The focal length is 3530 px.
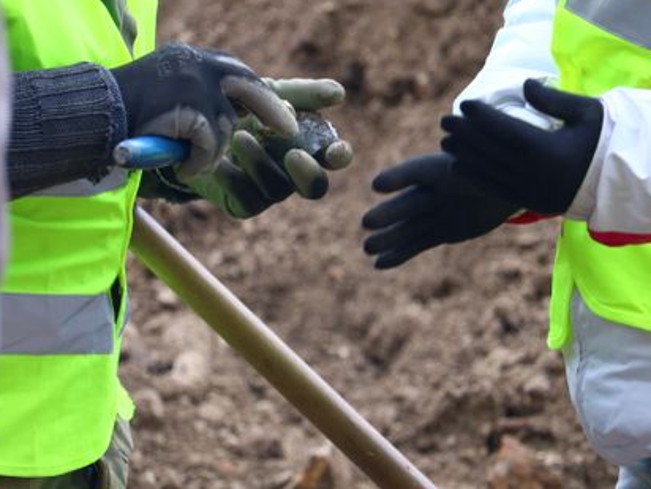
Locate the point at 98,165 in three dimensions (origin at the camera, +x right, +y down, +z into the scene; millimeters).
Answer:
(-304, -106, 4744)

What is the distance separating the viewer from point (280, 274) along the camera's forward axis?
12.2 metres

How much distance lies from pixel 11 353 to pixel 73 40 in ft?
1.42

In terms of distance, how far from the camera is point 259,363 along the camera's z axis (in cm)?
615

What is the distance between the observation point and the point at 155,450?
33.3 ft

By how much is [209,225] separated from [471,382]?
2.61 meters

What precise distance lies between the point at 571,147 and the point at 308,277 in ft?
25.2

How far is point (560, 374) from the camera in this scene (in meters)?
9.98

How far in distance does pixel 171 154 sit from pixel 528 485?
14.4 ft

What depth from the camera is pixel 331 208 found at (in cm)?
1251

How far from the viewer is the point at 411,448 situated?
1010 cm

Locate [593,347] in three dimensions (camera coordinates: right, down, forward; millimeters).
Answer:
(387, 148, 5099)

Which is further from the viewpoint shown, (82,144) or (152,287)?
(152,287)

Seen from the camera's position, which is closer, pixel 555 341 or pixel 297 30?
pixel 555 341

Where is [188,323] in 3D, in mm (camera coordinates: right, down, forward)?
(-447, 259, 11570)

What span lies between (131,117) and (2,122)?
1697mm

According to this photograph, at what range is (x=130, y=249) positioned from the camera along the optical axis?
21.7ft

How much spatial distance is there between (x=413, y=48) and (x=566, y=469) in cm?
353

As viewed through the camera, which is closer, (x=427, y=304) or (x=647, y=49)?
(x=647, y=49)

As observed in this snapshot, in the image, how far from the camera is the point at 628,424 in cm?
491

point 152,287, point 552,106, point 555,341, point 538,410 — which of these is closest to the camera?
point 552,106

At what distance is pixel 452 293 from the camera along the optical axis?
1131 cm

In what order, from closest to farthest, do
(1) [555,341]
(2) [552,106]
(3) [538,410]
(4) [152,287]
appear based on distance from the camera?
(2) [552,106], (1) [555,341], (3) [538,410], (4) [152,287]
